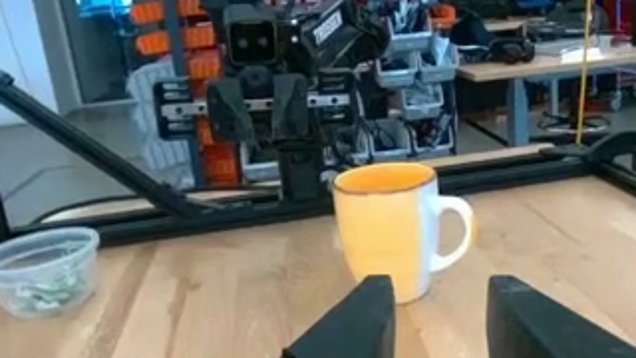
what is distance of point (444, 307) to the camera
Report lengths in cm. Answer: Maybe 51.2 cm.
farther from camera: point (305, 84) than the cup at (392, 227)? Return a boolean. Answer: True
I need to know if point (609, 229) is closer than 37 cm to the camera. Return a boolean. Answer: False
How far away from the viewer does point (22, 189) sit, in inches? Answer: That's 162.6 in.
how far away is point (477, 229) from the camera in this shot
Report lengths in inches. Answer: Maybe 26.1 in.
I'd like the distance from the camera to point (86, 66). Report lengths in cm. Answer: Close to 544.1 cm.
